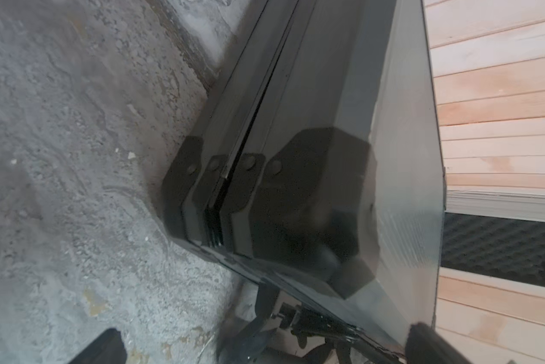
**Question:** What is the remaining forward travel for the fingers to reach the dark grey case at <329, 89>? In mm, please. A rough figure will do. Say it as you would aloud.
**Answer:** Sixty millimetres.

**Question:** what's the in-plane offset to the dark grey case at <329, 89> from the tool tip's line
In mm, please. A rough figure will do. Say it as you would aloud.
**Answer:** Right by twenty-six millimetres, then up by sixty-three millimetres.

